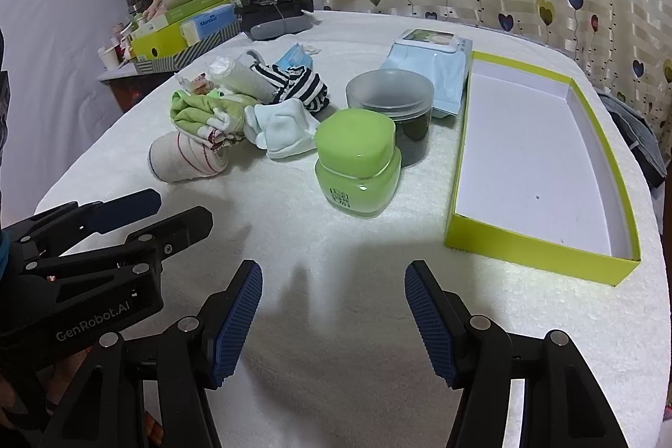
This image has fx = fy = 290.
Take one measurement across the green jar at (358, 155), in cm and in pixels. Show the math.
Actual size ~ 7.3 cm
Edges: (358, 108), (358, 216)
Size in the image = 216 - 108 = 108 px
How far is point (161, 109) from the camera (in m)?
0.383
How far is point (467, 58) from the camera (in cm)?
24.9
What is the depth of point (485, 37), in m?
0.434
